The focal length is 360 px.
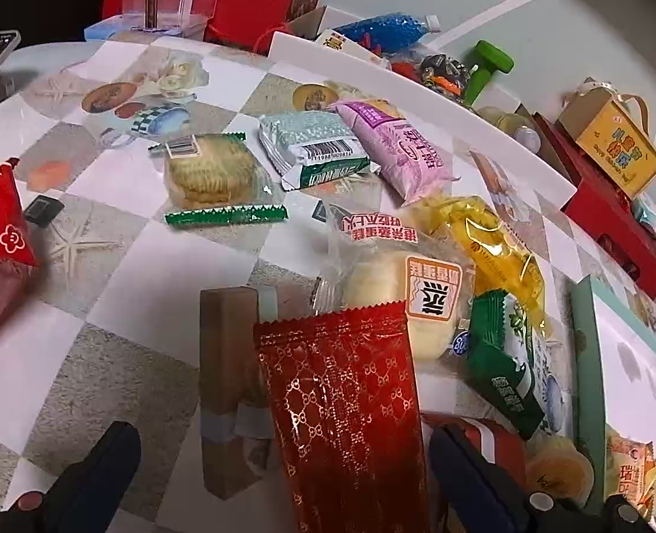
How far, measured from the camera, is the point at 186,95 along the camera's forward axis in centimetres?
25.7

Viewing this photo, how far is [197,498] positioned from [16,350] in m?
0.10

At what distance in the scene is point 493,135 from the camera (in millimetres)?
368

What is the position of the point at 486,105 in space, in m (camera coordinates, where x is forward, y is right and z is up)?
(0.606, 0.311, 0.321)

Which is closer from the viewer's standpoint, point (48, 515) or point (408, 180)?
point (48, 515)

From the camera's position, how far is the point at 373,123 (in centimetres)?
25.2

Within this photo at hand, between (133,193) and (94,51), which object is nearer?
(133,193)

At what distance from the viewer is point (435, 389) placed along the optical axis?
0.17 m

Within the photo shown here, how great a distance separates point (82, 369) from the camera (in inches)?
4.69

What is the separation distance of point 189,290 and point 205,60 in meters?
0.24

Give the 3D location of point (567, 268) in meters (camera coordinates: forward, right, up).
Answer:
(0.314, 0.247, 0.008)

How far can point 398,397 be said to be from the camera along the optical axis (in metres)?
0.12

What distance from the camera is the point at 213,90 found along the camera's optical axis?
0.27m

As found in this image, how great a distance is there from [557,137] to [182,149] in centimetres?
60.8

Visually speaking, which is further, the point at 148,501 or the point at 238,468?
the point at 238,468

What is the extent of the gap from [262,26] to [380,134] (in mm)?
317

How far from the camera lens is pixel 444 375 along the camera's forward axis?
7.15 inches

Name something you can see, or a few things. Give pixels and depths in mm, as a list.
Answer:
- long red patterned packet [342, 437]: 112 mm
- wrapped bun [407, 297]: 143 mm
